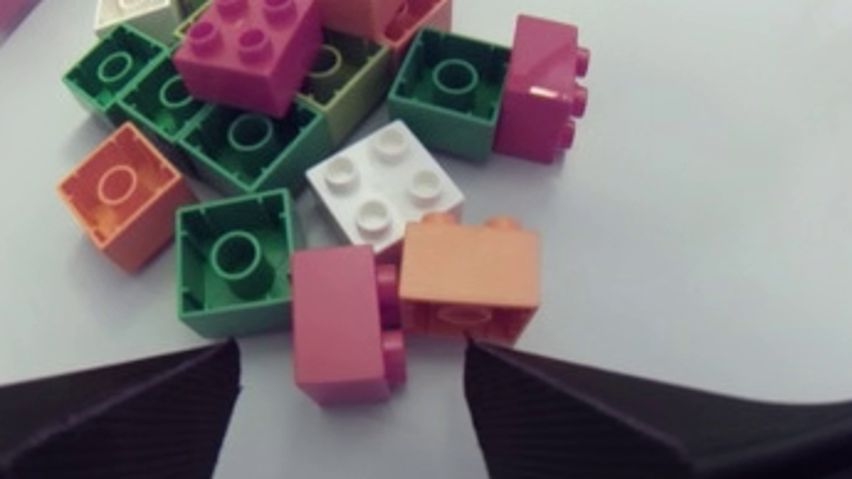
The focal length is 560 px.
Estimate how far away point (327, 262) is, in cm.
12.6
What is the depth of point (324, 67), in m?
0.176
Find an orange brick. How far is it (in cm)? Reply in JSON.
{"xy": [467, 265], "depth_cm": 12.2}
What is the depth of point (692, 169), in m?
0.161
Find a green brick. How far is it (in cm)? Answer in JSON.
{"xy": [233, 233], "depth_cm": 14.6}
